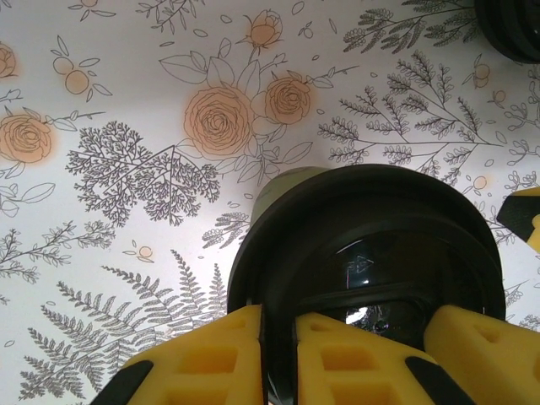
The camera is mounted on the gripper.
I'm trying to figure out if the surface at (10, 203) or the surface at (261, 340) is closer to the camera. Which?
surface at (261, 340)
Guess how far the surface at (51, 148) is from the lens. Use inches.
7.2
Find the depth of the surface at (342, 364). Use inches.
2.8
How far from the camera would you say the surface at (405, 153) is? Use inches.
8.1
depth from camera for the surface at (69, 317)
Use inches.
8.1
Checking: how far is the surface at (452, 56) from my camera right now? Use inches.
7.7
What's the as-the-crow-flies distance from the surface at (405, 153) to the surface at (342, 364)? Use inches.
6.5
